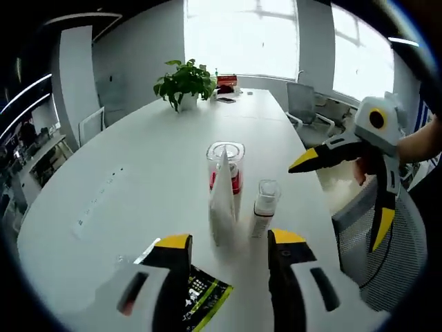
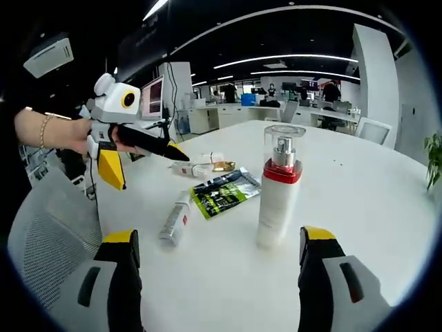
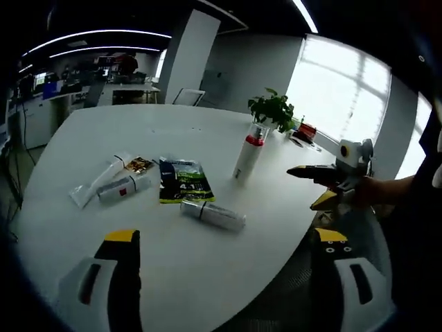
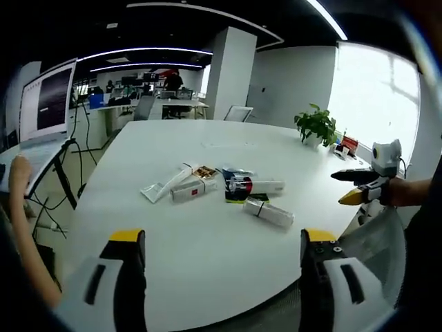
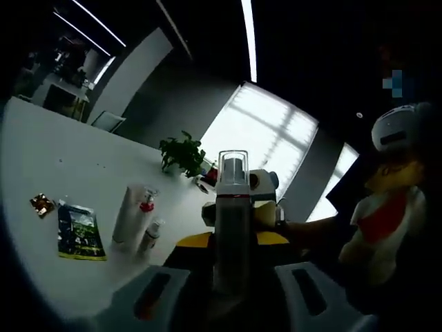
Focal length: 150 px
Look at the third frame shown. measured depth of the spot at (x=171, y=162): 15.1 inches.
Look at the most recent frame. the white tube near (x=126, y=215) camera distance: 8.8 inches.
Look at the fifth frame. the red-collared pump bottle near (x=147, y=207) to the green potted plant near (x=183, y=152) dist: 30.2 inches.
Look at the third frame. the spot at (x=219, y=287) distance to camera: 6.2 inches.
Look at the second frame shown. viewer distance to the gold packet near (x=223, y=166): 17.3 inches.
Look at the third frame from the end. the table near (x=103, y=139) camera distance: 15.3 inches.
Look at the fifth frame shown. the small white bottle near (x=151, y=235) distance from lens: 10.4 inches.
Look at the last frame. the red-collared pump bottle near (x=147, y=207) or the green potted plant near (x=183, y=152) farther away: The green potted plant.
